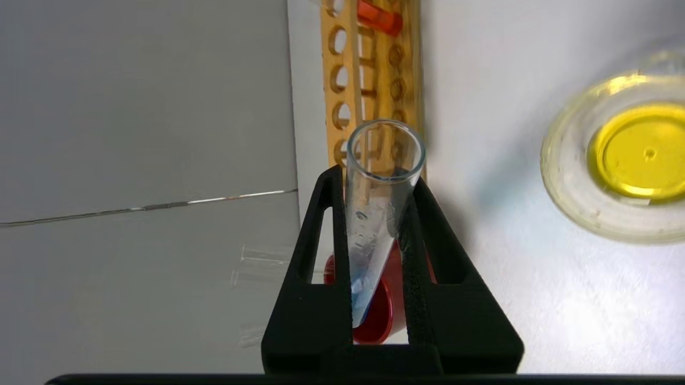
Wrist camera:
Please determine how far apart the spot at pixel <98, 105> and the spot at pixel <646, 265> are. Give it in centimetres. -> It comes to 46.5 cm.
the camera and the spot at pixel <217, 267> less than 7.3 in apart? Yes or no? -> No.
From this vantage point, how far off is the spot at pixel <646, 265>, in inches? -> Maybe 8.1 in.
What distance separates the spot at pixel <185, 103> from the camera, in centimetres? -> About 39.4 cm from the camera.
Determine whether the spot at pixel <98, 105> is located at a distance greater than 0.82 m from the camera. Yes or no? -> No.
